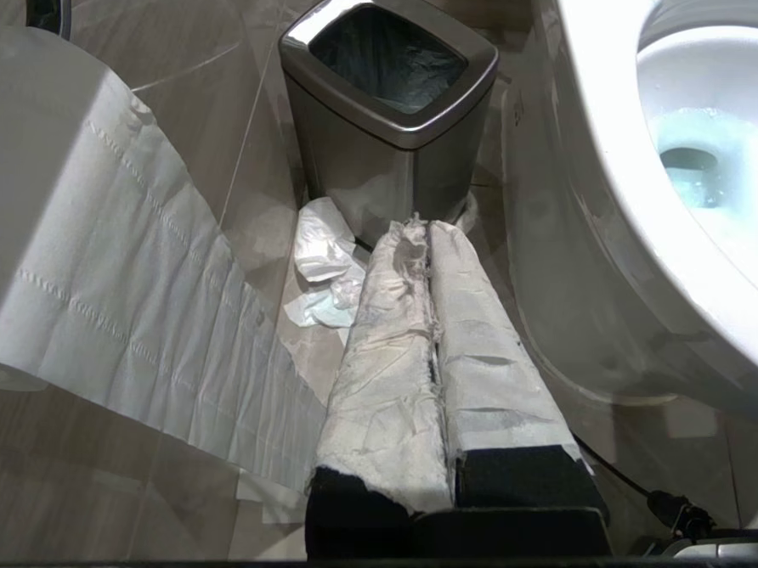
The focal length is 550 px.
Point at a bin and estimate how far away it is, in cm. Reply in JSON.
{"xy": [388, 68], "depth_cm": 72.7}
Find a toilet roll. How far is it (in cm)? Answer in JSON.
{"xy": [30, 259], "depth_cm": 15.2}
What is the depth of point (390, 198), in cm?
70.0
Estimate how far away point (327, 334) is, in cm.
79.9
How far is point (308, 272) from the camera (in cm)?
82.1
